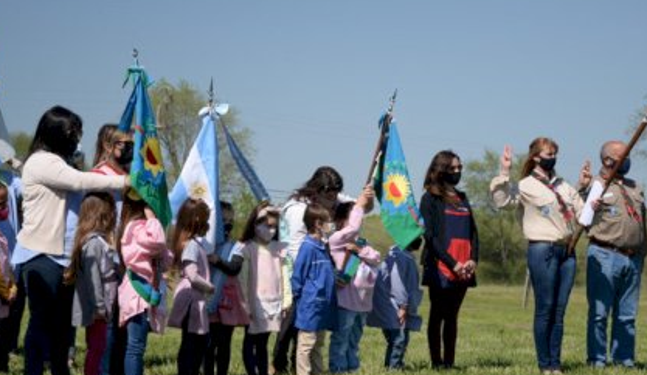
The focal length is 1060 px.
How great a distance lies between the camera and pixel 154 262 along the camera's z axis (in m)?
8.66

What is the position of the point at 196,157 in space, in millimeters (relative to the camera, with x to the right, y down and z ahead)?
(-1261, -300, 10556)

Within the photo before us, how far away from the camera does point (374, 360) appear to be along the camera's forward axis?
504 inches

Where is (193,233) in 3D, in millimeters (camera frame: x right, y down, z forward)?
(-1150, 404, 9398)

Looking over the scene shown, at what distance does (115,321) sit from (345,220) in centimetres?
290

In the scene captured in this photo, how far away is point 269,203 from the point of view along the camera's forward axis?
10.8m

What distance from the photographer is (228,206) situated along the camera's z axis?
1108 centimetres

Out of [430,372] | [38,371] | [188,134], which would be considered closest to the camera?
[38,371]

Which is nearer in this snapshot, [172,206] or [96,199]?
[96,199]

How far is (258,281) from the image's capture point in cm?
1057

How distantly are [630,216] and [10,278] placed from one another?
646 cm

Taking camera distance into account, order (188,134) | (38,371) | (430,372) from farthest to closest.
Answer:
(188,134), (430,372), (38,371)

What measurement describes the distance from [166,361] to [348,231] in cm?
290

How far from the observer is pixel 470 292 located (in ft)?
202

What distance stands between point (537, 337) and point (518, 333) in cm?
916

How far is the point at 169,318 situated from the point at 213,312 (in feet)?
2.00

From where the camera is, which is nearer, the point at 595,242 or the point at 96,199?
the point at 96,199

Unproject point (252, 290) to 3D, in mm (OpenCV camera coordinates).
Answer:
(-707, 1022, 10550)

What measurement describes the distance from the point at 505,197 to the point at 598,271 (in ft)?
5.43

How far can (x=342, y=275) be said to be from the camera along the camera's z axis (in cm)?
1069

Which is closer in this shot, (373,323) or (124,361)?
(124,361)

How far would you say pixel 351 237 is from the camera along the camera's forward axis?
10.6 metres

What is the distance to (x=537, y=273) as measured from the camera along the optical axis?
10.5m
